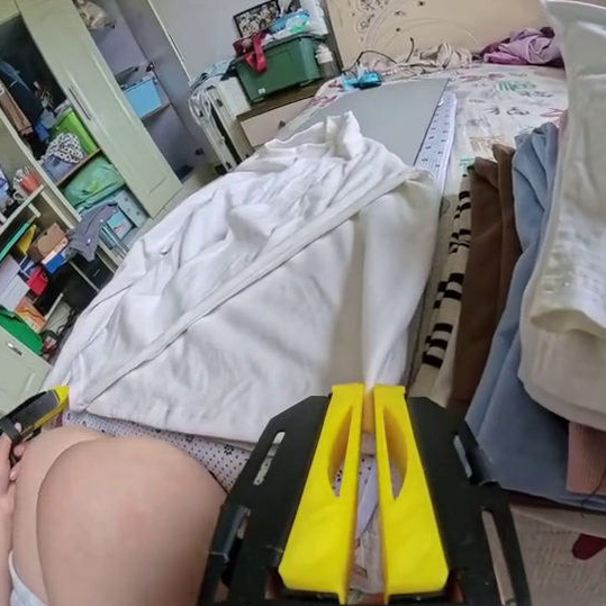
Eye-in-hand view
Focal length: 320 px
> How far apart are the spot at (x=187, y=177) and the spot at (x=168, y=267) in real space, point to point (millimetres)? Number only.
2724
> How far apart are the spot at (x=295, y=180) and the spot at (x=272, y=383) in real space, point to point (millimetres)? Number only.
467
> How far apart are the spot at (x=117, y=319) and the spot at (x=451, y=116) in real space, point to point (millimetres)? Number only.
858
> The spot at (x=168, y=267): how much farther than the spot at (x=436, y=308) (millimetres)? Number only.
273
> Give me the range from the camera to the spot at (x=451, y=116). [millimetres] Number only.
705
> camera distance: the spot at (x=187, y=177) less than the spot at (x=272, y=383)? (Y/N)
N.
